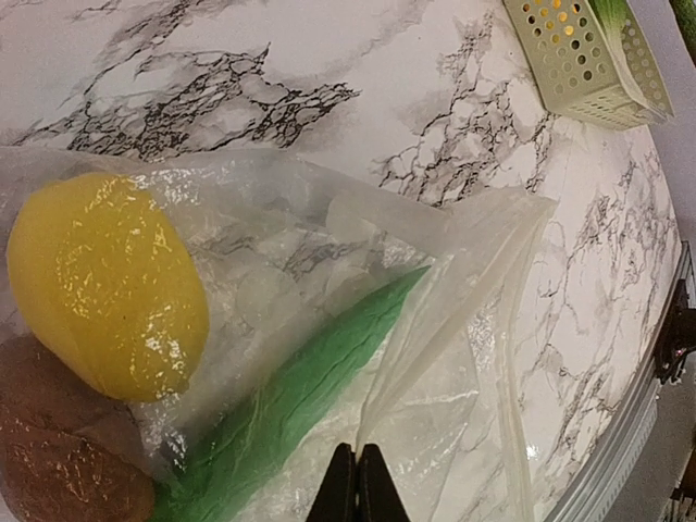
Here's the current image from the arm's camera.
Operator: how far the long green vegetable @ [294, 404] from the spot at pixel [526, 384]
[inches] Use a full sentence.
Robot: The vector from the long green vegetable @ [294, 404] to the spot at pixel [526, 384] has a length of 6.9in.
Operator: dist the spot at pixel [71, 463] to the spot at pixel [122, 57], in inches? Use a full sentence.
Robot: The vector from the spot at pixel [71, 463] to the spot at pixel [122, 57] has a length of 7.0in.
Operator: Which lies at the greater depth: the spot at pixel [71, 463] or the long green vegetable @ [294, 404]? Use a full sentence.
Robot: From the camera's viewpoint, the farther of the spot at pixel [71, 463] and the long green vegetable @ [294, 404] is the long green vegetable @ [294, 404].
